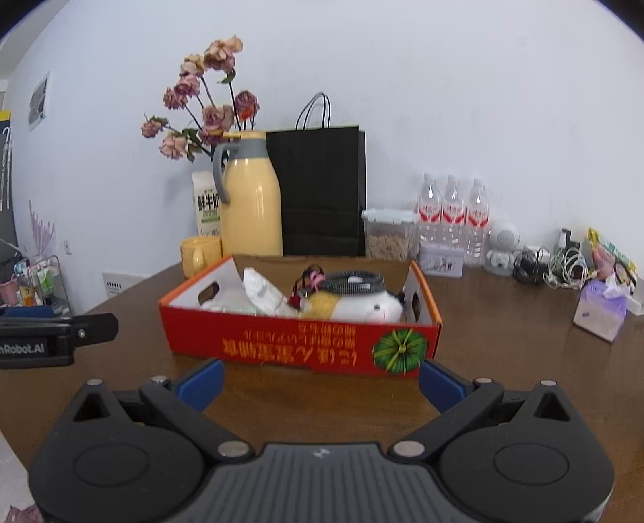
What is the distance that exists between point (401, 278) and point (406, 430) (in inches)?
11.91

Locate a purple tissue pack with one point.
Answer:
(602, 310)

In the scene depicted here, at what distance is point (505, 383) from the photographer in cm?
29.3

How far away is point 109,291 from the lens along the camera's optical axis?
3.937 ft

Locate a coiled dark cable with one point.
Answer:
(354, 280)

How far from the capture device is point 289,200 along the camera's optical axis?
2.324ft

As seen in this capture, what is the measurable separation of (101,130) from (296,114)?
95.0cm

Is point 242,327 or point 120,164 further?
point 120,164

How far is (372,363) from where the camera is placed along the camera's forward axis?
1.025 feet

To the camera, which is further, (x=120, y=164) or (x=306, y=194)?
(x=120, y=164)

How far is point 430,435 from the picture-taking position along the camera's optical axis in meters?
0.061

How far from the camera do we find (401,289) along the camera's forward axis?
0.510m

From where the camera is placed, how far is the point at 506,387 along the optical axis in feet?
0.935

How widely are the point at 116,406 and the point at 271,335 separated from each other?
0.827 ft

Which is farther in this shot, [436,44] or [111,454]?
[436,44]

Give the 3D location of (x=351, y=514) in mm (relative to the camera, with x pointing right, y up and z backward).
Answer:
(5, -36, -38)

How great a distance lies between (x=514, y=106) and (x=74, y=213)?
6.182ft

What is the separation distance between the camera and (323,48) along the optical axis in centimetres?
62.1

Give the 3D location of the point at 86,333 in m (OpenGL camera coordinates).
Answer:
(-0.141, -0.026, -0.137)
